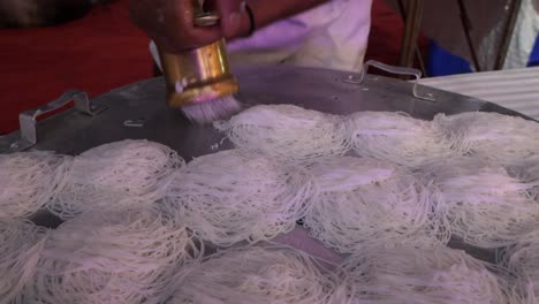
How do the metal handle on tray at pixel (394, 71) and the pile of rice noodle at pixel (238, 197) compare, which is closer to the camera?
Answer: pile of rice noodle
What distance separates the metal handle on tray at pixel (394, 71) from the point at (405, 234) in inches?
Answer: 8.1
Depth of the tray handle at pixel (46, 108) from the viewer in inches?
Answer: 30.2
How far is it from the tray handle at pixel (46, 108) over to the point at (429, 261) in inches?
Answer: 15.0
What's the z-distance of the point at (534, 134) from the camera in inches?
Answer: 31.3
